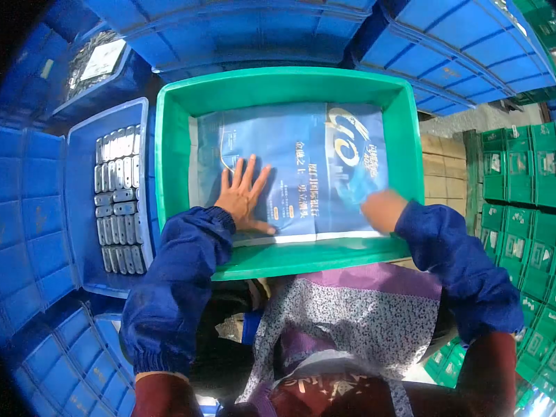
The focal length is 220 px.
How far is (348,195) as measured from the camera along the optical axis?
452 mm

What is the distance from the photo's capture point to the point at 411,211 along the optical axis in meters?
0.26

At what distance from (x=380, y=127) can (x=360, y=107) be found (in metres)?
0.07

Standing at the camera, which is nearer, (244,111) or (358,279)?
(244,111)

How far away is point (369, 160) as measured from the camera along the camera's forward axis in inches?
17.61

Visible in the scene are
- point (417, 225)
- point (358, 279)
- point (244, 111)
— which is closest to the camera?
point (417, 225)

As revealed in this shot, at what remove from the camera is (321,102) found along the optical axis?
41.9 cm

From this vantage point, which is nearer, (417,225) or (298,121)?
(417,225)

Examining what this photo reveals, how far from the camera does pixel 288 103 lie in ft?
1.39

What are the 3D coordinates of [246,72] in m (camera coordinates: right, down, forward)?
(-0.061, -0.238, 0.318)

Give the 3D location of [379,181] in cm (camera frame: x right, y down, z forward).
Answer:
(22.6, -6.2, 43.9)

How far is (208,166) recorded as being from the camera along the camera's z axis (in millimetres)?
456

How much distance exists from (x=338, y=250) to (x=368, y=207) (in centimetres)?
9.5

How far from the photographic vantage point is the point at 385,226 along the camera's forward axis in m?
0.37

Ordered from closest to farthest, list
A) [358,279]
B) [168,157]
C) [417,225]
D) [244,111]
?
[417,225]
[168,157]
[244,111]
[358,279]

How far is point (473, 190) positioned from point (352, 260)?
89.4 cm

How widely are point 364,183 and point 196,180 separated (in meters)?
0.37

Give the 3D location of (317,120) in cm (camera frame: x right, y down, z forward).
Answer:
(8.3, -19.2, 43.5)

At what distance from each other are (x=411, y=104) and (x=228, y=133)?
0.38 m

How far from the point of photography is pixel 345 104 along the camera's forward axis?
0.42m

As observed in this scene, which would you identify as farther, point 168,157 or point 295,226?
point 295,226

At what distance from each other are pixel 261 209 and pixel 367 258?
9.47 inches

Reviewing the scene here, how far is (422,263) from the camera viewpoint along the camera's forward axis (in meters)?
0.26
